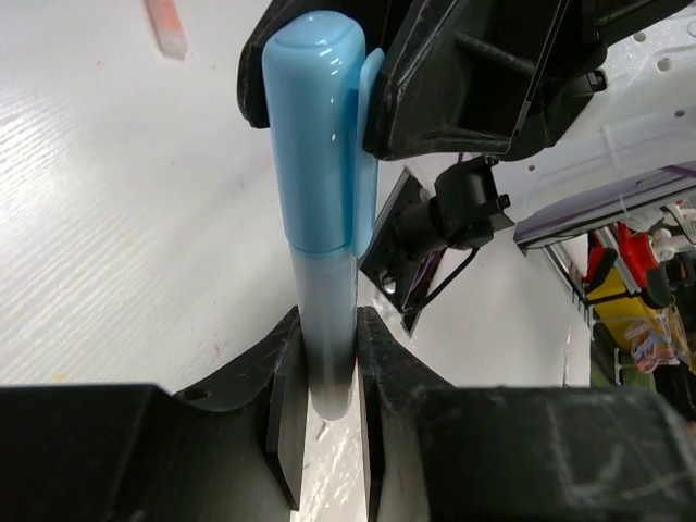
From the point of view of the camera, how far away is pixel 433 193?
62.8cm

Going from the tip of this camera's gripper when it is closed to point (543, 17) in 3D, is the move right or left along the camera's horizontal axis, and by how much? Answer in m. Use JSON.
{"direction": "right", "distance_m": 0.061}

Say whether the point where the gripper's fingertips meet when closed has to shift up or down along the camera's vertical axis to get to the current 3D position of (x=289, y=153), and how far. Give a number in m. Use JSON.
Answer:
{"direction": "up", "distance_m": 0.039}

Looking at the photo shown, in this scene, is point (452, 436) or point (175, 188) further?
point (175, 188)

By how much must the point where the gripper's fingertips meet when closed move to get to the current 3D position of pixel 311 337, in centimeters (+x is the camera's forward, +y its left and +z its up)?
(-4.0, 0.4, -0.2)

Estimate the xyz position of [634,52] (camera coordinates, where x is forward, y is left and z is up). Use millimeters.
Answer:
(249, -168, 127)

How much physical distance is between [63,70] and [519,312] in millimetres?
698

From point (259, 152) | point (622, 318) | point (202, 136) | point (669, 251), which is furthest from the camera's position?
point (622, 318)

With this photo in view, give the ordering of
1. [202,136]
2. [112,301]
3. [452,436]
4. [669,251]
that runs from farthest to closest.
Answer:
[669,251] > [202,136] > [112,301] > [452,436]

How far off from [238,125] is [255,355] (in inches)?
14.42

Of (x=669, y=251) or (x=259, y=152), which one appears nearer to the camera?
(x=259, y=152)

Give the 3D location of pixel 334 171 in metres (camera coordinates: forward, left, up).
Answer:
(0.086, 0.003, 0.019)

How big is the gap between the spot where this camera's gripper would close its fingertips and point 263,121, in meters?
0.07

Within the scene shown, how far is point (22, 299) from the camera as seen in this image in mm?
256

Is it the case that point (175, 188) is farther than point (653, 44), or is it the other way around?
point (175, 188)

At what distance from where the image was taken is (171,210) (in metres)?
0.34

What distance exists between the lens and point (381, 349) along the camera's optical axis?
0.326ft

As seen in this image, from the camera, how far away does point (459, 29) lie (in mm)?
106

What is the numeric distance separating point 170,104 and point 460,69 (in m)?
0.33

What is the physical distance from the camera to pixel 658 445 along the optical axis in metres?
0.03

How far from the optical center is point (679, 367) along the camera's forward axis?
3.12 meters

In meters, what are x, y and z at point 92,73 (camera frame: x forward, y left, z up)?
(0.327, 0.201, 0.151)

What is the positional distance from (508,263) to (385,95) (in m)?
0.74

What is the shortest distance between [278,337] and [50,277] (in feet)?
0.78

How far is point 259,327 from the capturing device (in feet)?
1.21

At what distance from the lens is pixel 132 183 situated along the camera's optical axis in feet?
1.06

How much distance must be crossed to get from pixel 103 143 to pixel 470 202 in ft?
1.09
